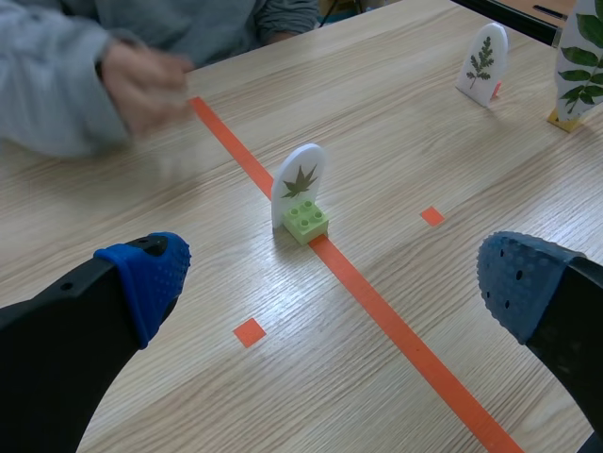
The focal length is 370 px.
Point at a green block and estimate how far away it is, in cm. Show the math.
Position in the image: (306, 222)
Opposite edges: (289, 232), (323, 212)
Size in the image = √((323 - 289)² + (232 - 212)²) = 39 px
True size ≈ 3.7 cm
Distance from the camera = focal length × true size / size in the image = 370 × 3.7 / 39 = 35.1 cm
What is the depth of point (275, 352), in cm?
29.9
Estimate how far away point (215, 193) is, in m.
0.40
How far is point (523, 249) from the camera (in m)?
0.09
